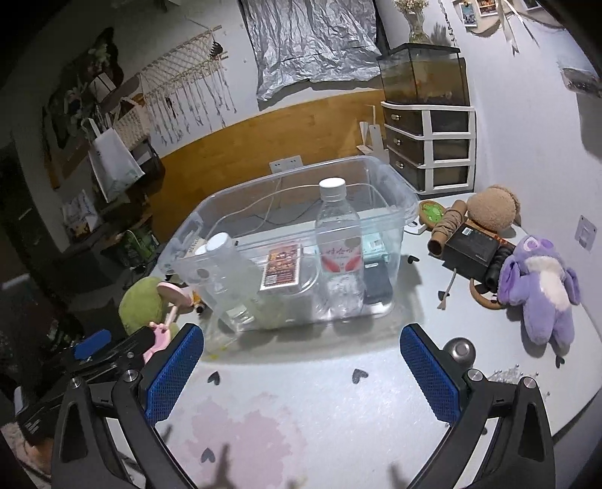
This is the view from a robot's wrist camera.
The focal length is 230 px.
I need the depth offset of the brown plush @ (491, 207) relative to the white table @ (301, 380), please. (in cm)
8 cm
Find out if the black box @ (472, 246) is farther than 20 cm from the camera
Yes
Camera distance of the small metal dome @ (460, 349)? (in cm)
25 cm
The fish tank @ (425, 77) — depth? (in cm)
43 cm
